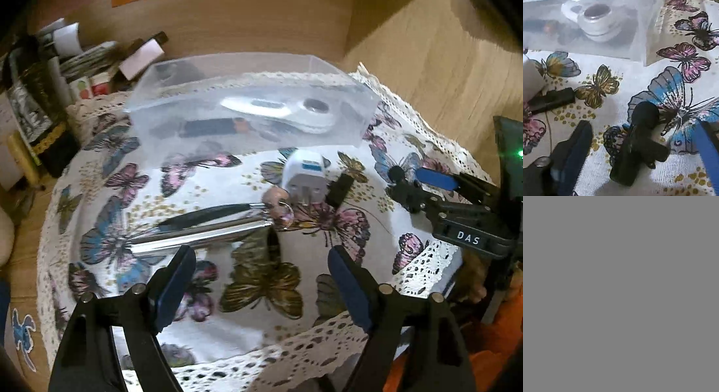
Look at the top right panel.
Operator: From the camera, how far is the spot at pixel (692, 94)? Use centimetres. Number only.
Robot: 14.9
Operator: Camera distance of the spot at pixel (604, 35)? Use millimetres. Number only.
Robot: 170
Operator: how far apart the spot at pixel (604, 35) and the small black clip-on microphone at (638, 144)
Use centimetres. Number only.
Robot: 10.7
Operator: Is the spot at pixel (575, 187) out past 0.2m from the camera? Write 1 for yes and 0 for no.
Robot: 0
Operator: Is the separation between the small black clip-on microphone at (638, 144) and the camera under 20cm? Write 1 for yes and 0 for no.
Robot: 1
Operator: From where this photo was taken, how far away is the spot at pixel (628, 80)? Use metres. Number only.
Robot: 0.170
